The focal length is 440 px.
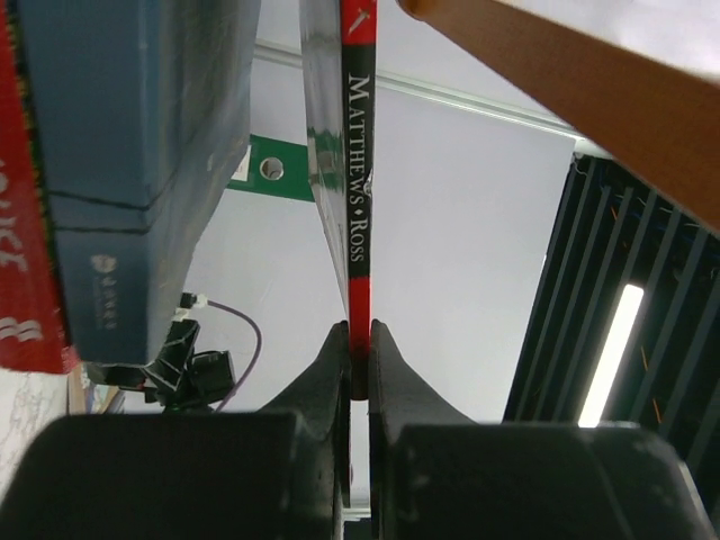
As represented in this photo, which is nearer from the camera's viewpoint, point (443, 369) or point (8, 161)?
point (8, 161)

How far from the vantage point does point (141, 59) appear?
63mm

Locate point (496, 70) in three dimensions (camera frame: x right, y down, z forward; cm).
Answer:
(4.6, -7.2, 15.6)

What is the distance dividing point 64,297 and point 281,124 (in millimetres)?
830

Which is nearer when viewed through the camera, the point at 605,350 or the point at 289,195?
the point at 289,195

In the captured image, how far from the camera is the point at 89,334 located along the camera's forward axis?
9.2cm

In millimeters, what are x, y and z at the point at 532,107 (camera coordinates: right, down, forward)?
(352, -349, 929)

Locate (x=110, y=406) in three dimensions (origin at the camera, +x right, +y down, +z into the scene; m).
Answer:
(-0.494, 0.261, 0.842)

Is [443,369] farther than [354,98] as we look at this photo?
Yes

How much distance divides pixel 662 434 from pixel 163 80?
223.0cm

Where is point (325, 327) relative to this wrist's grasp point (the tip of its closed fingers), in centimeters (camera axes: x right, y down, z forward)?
(-9.1, 10.8, 84.7)

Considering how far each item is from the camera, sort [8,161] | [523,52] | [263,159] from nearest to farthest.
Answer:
[8,161] → [523,52] → [263,159]

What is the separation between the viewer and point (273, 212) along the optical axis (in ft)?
2.95

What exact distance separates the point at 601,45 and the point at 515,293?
40.64 inches

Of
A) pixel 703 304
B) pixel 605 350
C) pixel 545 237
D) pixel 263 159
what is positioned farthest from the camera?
pixel 605 350

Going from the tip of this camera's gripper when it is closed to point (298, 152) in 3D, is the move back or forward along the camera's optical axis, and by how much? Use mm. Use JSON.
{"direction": "forward", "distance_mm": 431}

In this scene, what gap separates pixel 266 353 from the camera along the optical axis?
3.221 feet

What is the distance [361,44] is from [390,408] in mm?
62

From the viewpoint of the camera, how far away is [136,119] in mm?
68

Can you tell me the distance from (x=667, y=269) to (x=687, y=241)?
14.5cm

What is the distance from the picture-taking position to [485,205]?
100.5cm

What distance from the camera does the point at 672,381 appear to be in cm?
189.0

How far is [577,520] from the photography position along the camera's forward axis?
2.9cm

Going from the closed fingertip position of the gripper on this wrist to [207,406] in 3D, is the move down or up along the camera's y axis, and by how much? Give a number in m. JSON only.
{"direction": "down", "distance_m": 0.187}

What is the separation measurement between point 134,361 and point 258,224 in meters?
0.82

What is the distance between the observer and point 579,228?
2511 mm

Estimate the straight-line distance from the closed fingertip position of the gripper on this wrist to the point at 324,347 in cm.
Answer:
3.8
